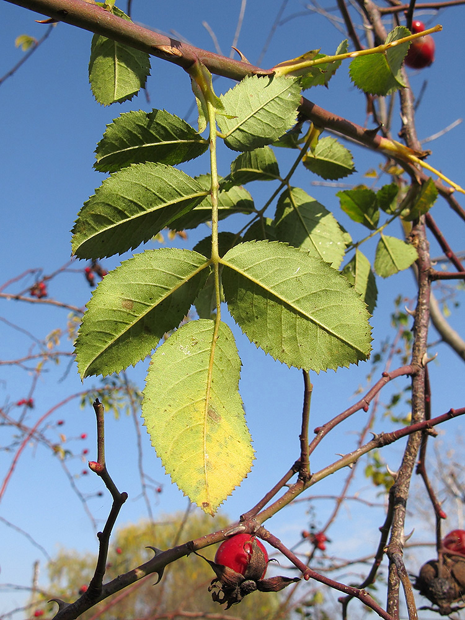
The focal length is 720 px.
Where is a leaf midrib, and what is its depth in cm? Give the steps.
Pixel: (291, 305)
Opposite edges: (221, 258), (363, 354)
Apparent span = sqrt((363 - 221)^2 + (354 - 258)^2) = 171 px
Actual span: about 3.4 cm
Distance from the camera = focal length * actual span / apparent span = 720 * 3.4 / 171 = 14.3 cm
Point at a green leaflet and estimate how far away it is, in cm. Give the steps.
Pixel: (198, 412)
Opposite edges: (188, 323), (211, 513)
Apparent span = sqrt((211 - 188)^2 + (513 - 323)^2) = 191 px
Actual span: about 3.7 cm
Distance from the camera = focal length * actual span / apparent span = 720 * 3.7 / 191 = 13.9 cm
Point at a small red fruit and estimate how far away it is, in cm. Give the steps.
Pixel: (242, 553)
Opposite edges: (217, 550), (267, 557)
Apparent span = sqrt((267 - 217)^2 + (557 - 550)^2) = 50 px
Actual span: about 1.2 cm
Distance from the camera = focal length * actual span / apparent span = 720 * 1.2 / 50 = 17.3 cm
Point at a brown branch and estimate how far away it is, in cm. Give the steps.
Pixel: (113, 511)
Opposite edges: (94, 602), (100, 402)
Apparent span = sqrt((100 - 94)^2 + (602 - 402)^2) = 200 px
Actual span: about 3.9 cm
Distance from the camera = focal length * actual span / apparent span = 720 * 3.9 / 200 = 14.0 cm
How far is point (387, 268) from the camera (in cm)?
24.0
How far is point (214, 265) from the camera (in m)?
0.15
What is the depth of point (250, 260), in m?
0.15
